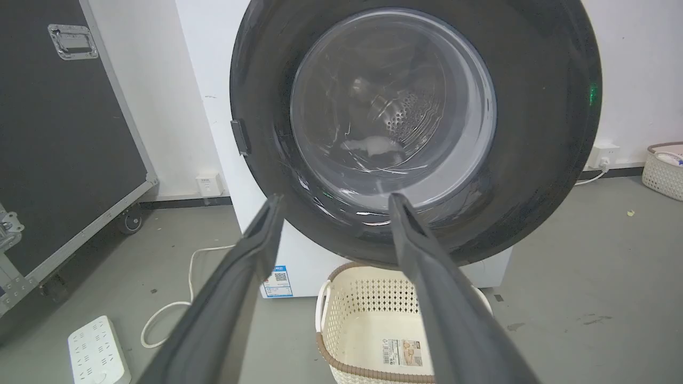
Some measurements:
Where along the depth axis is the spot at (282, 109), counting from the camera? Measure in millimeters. 450 mm.
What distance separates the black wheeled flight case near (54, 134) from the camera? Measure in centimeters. 71.8 cm or so.
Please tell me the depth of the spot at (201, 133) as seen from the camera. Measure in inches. The spot at (201, 133) sits about 41.7 in away.
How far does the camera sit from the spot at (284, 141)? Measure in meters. 0.468 m or so.
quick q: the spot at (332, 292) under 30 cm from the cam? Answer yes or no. no
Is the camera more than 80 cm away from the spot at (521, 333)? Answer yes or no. no
